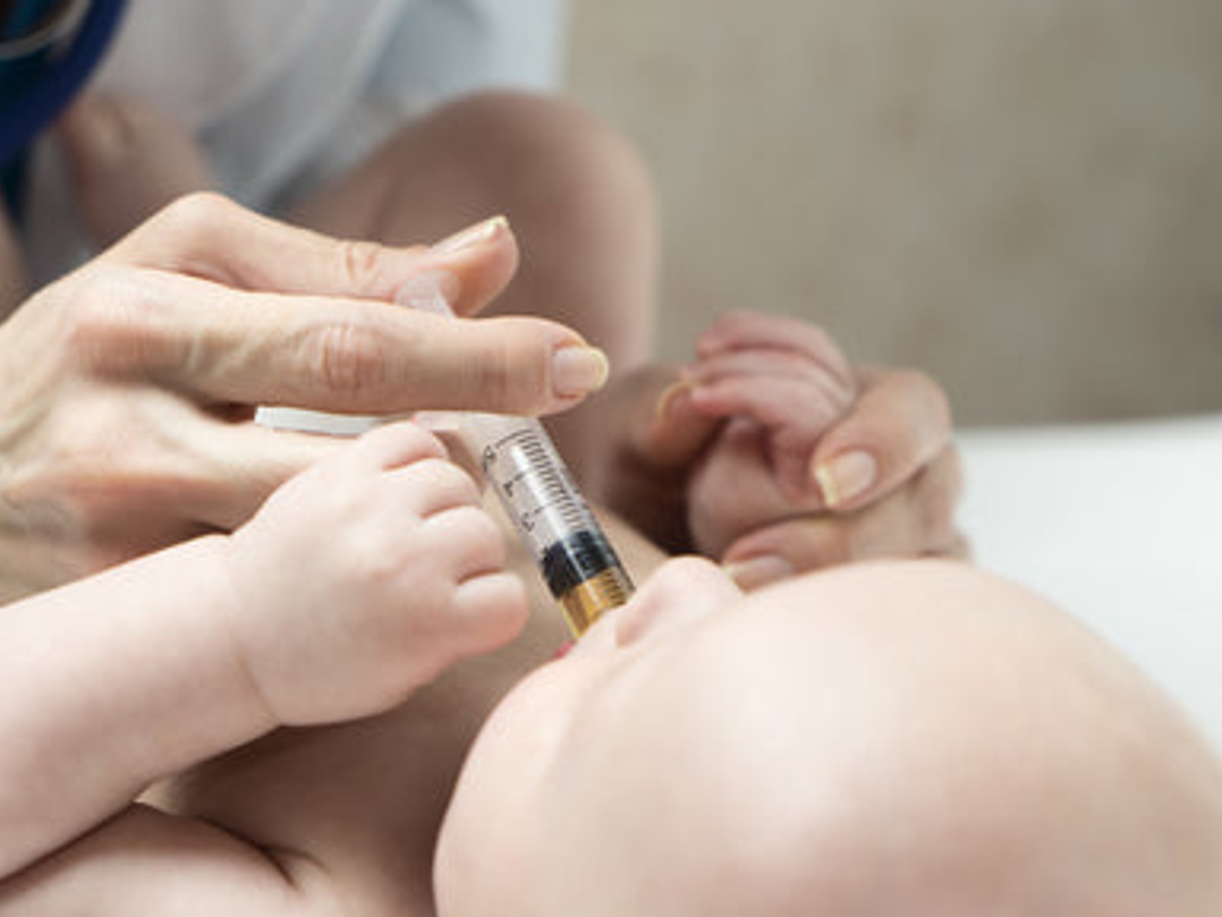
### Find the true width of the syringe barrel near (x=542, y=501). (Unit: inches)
0.5 inches

